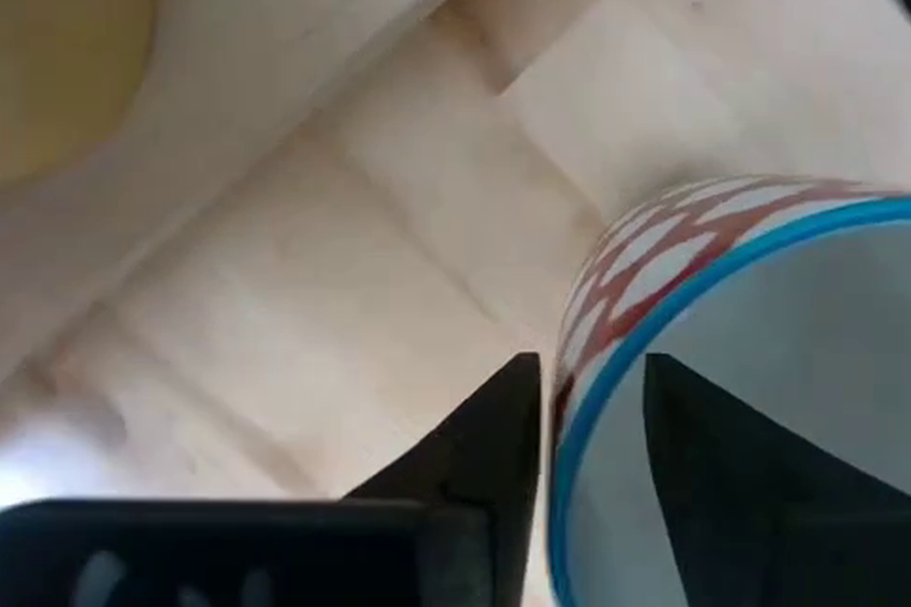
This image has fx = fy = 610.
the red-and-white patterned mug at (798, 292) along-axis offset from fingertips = 0.04m
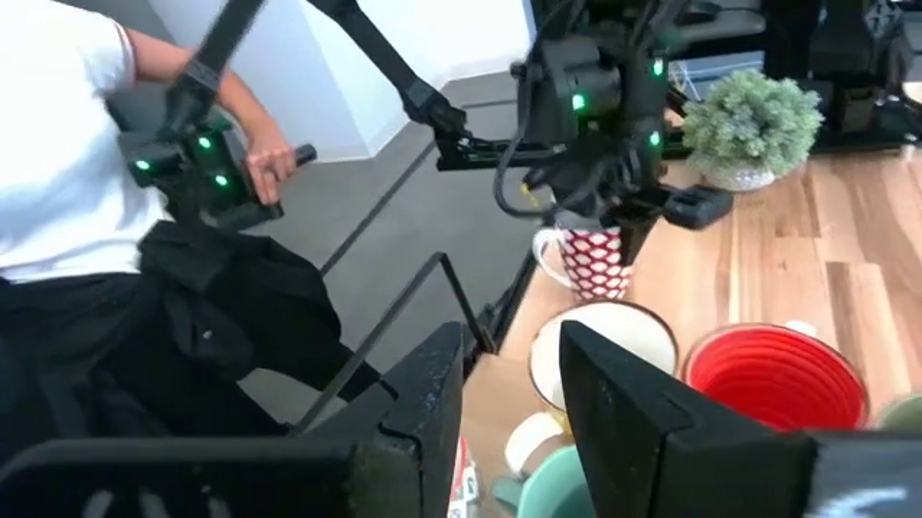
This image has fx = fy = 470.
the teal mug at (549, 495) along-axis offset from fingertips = 0.11m
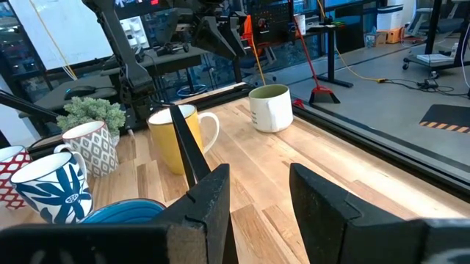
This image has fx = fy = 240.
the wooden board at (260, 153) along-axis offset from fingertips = 0.35m
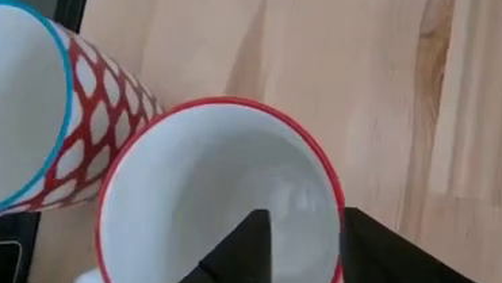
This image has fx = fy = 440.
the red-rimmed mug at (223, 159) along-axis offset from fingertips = 0.07m
